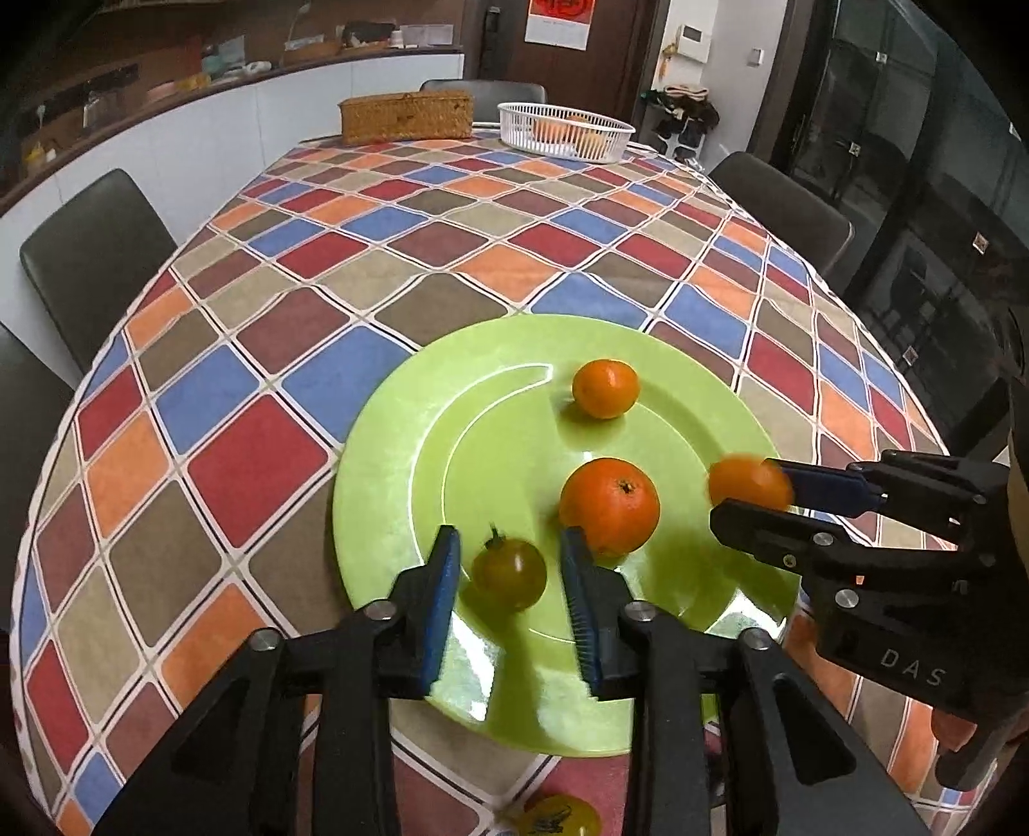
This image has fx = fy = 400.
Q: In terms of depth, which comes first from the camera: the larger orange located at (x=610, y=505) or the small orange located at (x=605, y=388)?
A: The larger orange
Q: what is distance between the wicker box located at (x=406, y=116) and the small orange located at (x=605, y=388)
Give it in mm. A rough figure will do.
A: Approximately 709 millimeters
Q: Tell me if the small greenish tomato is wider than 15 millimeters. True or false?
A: True
